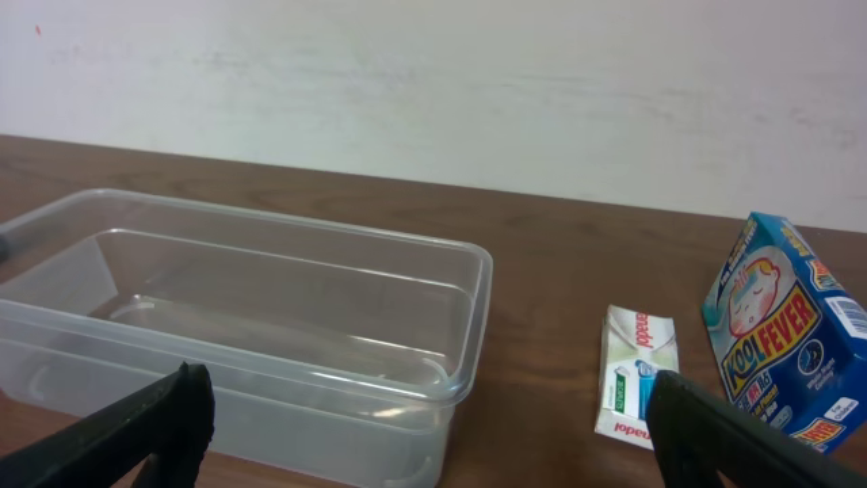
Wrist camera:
**The container @ column 327, row 312 left of the gripper? Write 1 for yes and 0 for no.**
1

**Tell me the along-axis distance from the gripper's tips to the container @ column 327, row 312. Tell me briefly.**
22.1 centimeters forward.

